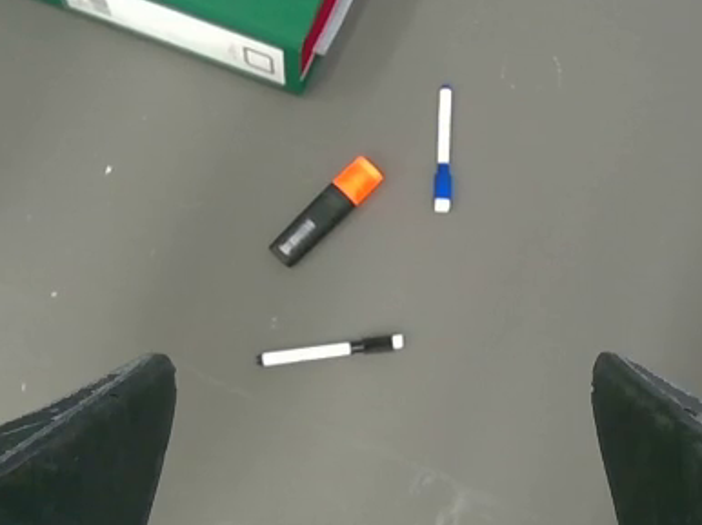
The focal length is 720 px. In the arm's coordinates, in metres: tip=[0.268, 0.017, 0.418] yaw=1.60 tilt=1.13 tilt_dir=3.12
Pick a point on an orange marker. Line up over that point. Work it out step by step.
Orange marker: pixel (357, 182)
Spot straight below the gripper: (330, 431)
Error right in the image ≈ 0.015 m
Error up in the image ≈ 0.194 m
Image right, in the arm's axes = (cos(yaw), sin(yaw)) = (cos(1.60), sin(1.60)) = (-0.029, 1.000)
Image up, in the arm's axes = (-sin(yaw), cos(yaw)) = (-1.000, -0.029)
Move = error right × image right + error up × image up = 0.015 × (-0.029, 1.000) + 0.194 × (-1.000, -0.029) = (-0.194, 0.009) m
Target = tip + move = (0.268, 0.017) + (-0.194, 0.009) = (0.074, 0.026) m
Distance to move = √((-0.194)² + 0.009²) = 0.194 m
Lined up before moving (within 0.02 m)? 0.194 ≥ 0.02, so no
